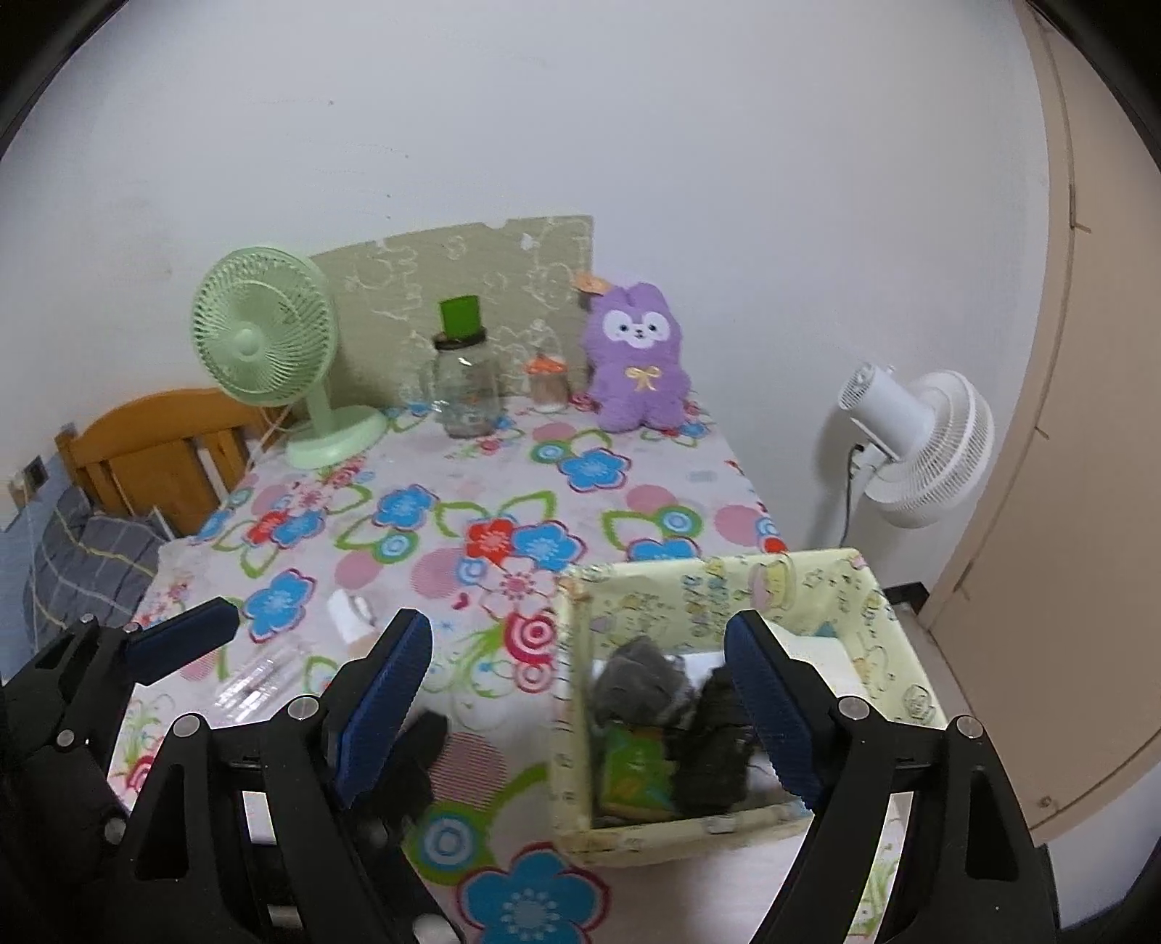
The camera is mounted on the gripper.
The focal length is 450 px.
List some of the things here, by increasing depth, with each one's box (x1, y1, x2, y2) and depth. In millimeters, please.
green snack package: [599, 725, 676, 821]; 202 mm
gray cloth: [592, 635, 692, 726]; 232 mm
yellow storage box: [549, 550, 947, 866]; 262 mm
clear plastic package: [213, 640, 307, 725]; 290 mm
small white object: [327, 590, 377, 646]; 325 mm
green desk fan: [192, 247, 387, 469]; 393 mm
white fan: [839, 363, 995, 528]; 530 mm
glass jar: [431, 330, 502, 438]; 558 mm
purple plush toy: [583, 283, 691, 432]; 559 mm
glass jar: [525, 351, 570, 413]; 605 mm

